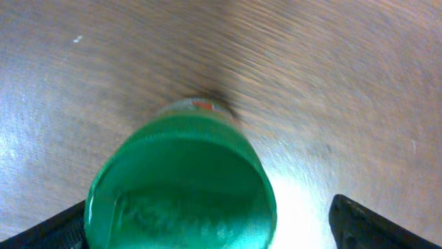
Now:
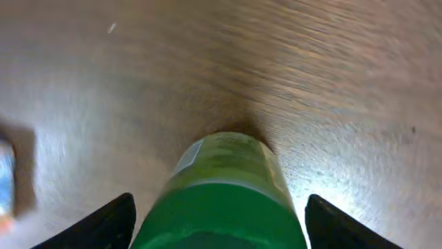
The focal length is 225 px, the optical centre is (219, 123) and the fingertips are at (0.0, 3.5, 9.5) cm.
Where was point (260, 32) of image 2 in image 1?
[210, 59]
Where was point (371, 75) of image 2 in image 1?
[297, 102]
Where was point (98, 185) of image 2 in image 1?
[47, 187]
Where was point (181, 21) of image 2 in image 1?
[143, 42]
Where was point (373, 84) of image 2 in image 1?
[299, 109]
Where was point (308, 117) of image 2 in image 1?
[248, 133]
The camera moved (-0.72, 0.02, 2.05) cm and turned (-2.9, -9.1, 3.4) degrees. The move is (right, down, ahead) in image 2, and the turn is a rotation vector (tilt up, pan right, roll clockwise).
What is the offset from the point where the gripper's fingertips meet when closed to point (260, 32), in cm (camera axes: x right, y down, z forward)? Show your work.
Match in image 1: (210, 59)
Lens distortion: small
Without the rotation = (210, 59) rotated by (2.9, 9.1, -3.4) degrees = (242, 46)
Parallax in x = 242 − 260 = -18 px
Pixels from centre = 242 − 219 = 23 px
Depth = (focal length × move right − pixels from centre × move ahead) / parallax = (225 × (-0.72) − 23 × 2.05) / (-18) = (-162 − 47.15) / (-18) = -209.15 / (-18) = 11.6 cm
Right of the camera = (x − centre x) × depth / focal length = (260 − 219) × 11.6 / 225 = 2.1 cm
Down from the camera = (y − centre y) × depth / focal length = (32 − 123) × 11.6 / 225 = -4.7 cm
From the fingertips = (right, down, depth) − fingertips = (2.1, -4.7, 11.6) − (0.0, 3.5, 9.5) = (2.1, -8.2, 2.1) cm
Would the fingertips close on that exact spot? no
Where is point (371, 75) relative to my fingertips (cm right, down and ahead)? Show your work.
Match in image 1: (297, 102)
Lens distortion: small
Without the rotation = (297, 102) rotated by (2.9, 9.1, -3.4) degrees = (339, 82)
Parallax in x = 339 − 371 = -32 px
Pixels from centre = 339 − 219 = 120 px
Depth = (focal length × move right − pixels from centre × move ahead) / parallax = (225 × (-0.72) − 120 × 2.05) / (-32) = (-162 − 246) / (-32) = -408 / (-32) = 12.8 cm
Right of the camera ≈ 8.8 cm
Down from the camera ≈ -2.8 cm
From the fingertips = (right, down, depth) − fingertips = (8.8, -2.8, 12.8) − (0.0, 3.5, 9.5) = (8.8, -6.3, 3.3) cm
Would the fingertips close on that exact spot? no
